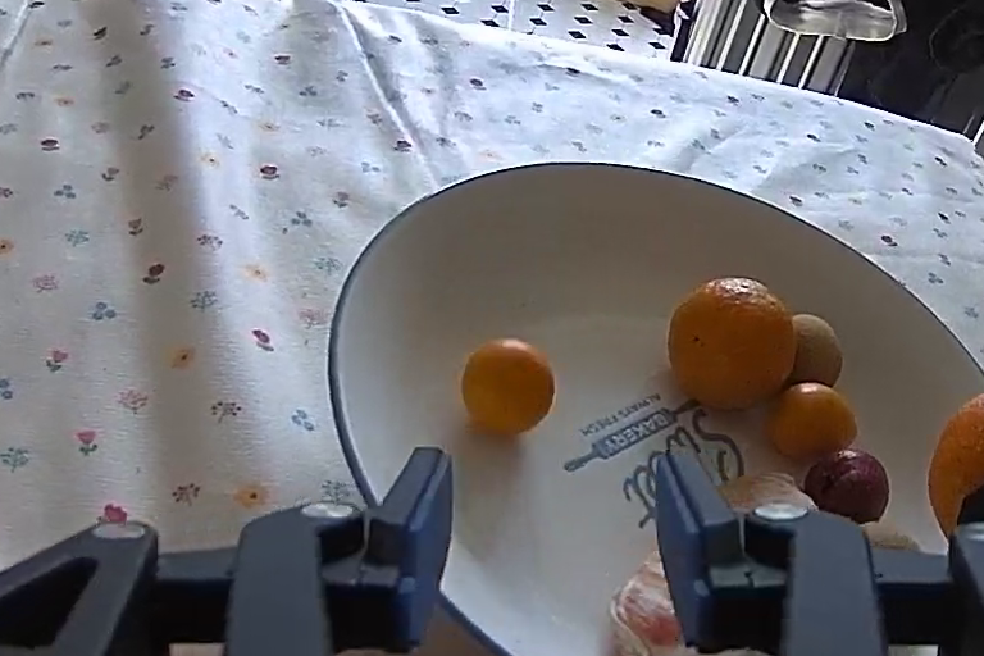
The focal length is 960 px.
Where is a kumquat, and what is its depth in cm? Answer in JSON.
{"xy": [812, 422], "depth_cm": 27.2}
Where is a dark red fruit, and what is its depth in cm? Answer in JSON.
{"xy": [847, 486], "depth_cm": 25.4}
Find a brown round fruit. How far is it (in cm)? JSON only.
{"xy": [815, 351], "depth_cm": 29.1}
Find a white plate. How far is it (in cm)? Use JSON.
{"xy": [364, 313], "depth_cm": 23.9}
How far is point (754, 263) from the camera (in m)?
0.323
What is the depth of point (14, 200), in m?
0.280
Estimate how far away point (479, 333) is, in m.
0.275
